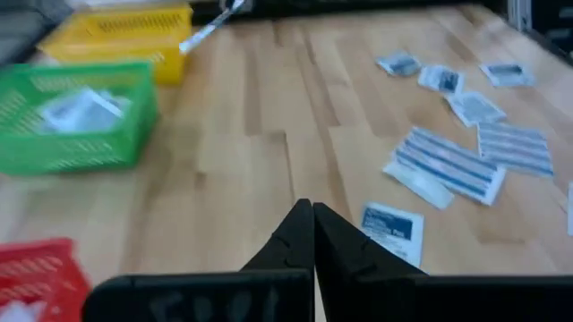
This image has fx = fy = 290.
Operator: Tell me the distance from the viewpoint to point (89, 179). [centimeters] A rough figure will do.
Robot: 27 centimeters
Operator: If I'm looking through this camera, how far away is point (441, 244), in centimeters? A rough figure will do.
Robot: 21 centimeters
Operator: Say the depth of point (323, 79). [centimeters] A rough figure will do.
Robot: 36 centimeters
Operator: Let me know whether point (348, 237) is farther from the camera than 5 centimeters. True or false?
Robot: true
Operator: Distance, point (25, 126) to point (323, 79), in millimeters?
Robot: 331 millimeters
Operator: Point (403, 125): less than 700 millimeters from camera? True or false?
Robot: true
